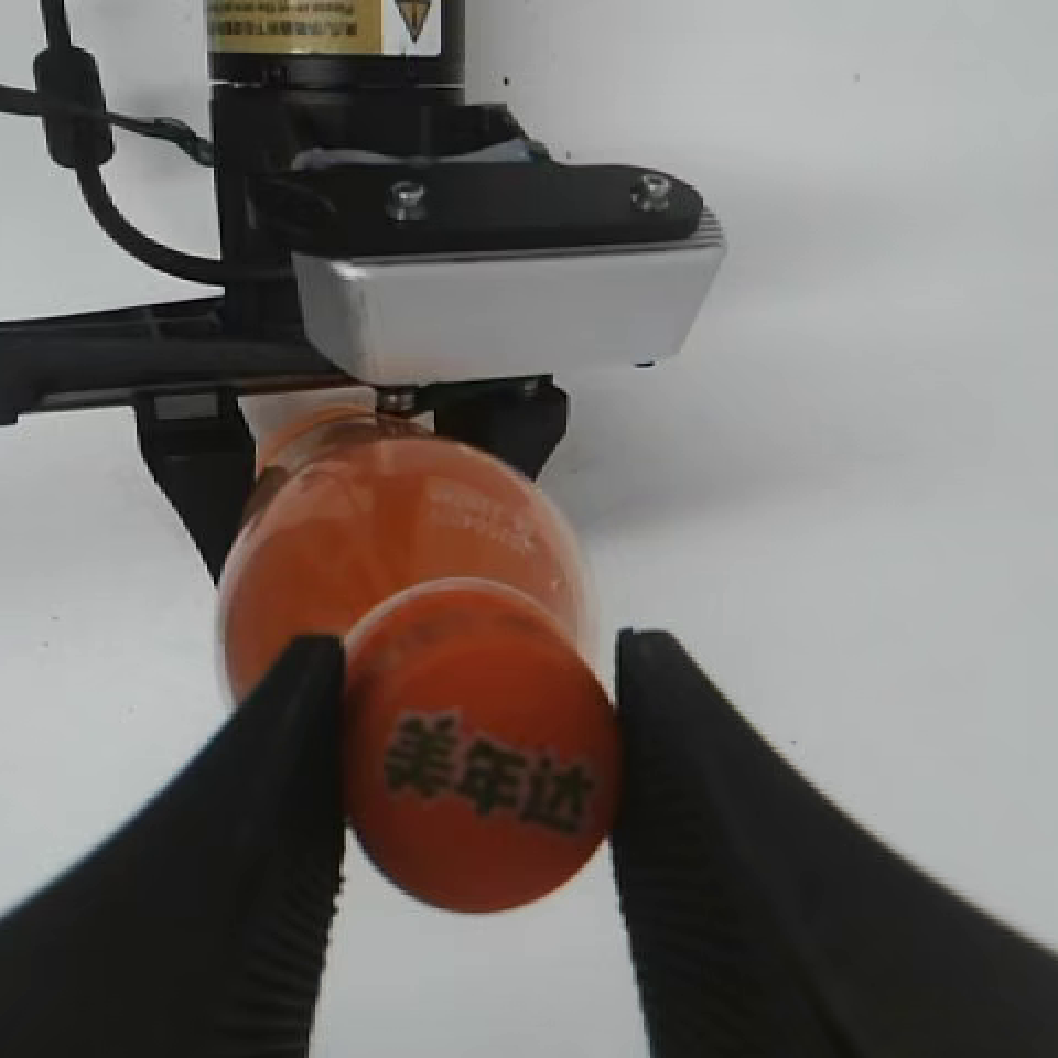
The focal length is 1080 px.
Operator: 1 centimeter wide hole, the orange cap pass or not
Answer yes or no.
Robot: no
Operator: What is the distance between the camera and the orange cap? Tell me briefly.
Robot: The orange cap appears at a camera distance of 10.4 centimeters.
